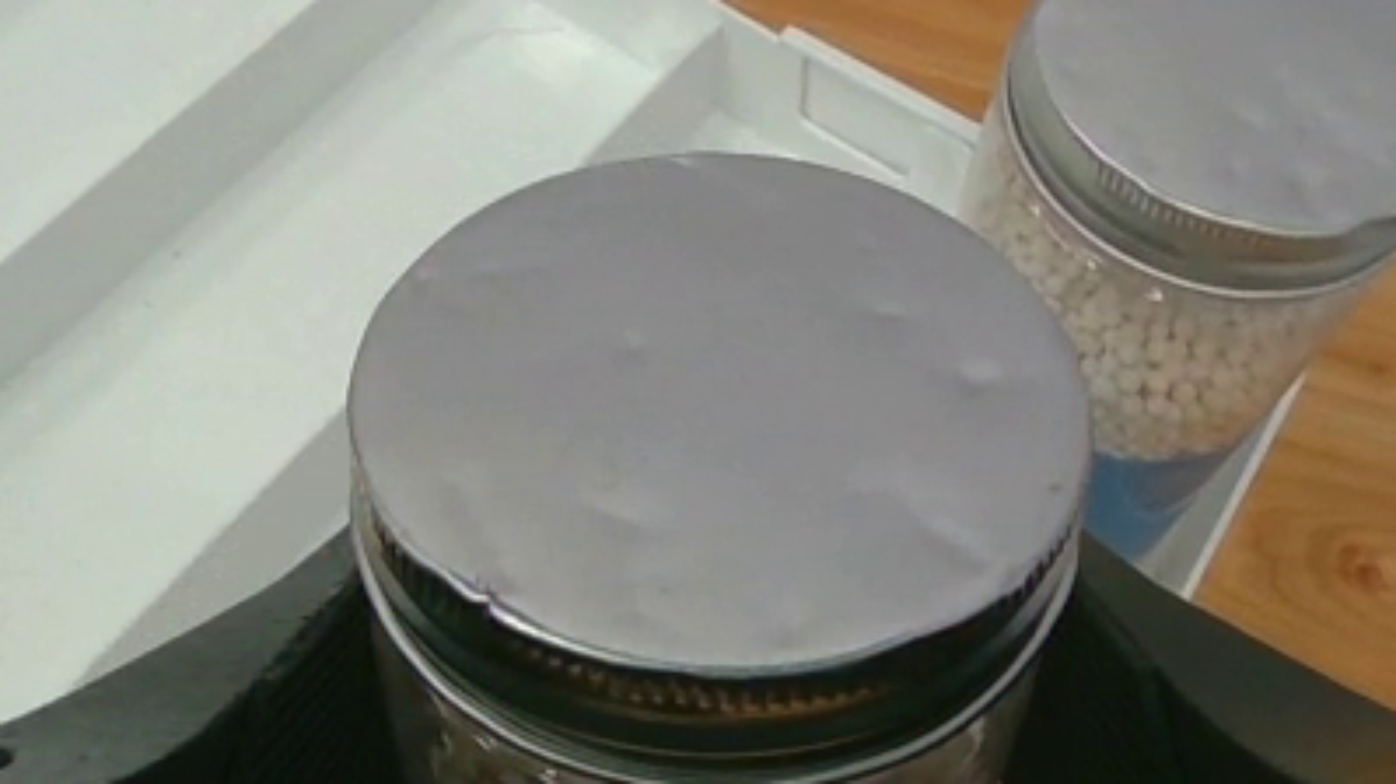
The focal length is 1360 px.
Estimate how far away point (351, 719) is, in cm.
11.2
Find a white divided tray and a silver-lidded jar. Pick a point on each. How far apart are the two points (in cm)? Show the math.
White divided tray: at (68, 50), depth ≈ 34.8 cm
Silver-lidded jar: at (1226, 127), depth ≈ 16.3 cm
Offset in the image plane ≈ 23.6 cm
Depth offset = 34.8 − 16.3 = 18.5 cm
Straight-line distance = √(offset in the image plane² + depth offset²) = √(23.6² + 18.5²) = 30.0 cm
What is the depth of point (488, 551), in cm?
8.7
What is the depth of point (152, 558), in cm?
28.4
